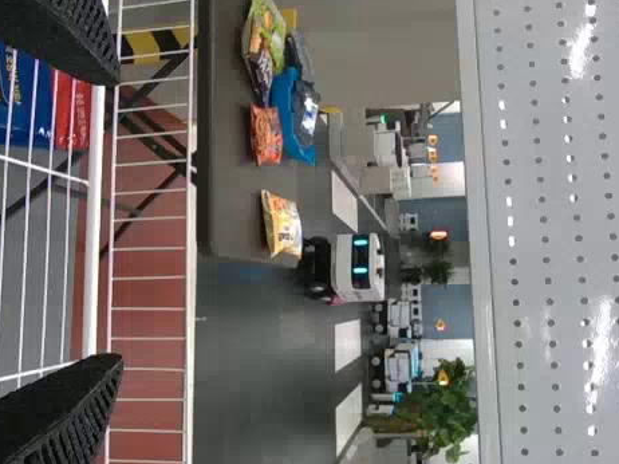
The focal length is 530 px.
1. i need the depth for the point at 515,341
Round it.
about 40 centimetres
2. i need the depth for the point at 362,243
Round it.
about 495 centimetres
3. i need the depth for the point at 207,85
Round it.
about 124 centimetres
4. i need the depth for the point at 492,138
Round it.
about 42 centimetres
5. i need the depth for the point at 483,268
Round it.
about 41 centimetres
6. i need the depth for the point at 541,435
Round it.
about 39 centimetres
